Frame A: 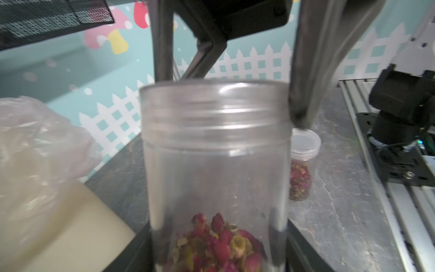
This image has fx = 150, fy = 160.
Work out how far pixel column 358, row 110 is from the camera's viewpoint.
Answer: Estimated at 42.2 centimetres.
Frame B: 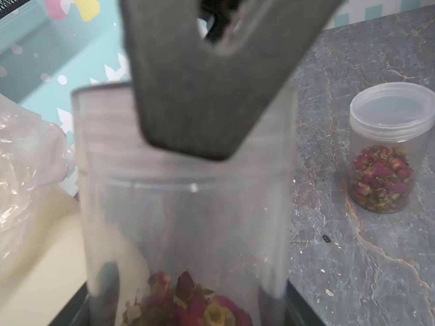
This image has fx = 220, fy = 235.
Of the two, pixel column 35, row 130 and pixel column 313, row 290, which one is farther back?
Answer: Looks like pixel column 313, row 290.
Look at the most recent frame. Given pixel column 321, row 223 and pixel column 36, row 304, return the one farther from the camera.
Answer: It's pixel column 321, row 223.
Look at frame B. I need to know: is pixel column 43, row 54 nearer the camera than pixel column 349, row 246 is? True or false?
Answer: false
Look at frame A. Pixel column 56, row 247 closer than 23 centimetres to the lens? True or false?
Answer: true
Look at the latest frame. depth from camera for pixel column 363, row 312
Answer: Close to 22.0 centimetres.
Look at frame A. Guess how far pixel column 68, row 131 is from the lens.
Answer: I'd estimate 12.8 centimetres.
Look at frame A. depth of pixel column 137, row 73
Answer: Looks like 65.0 centimetres.
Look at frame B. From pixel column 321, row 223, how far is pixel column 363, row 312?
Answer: I'd say 8.4 centimetres.
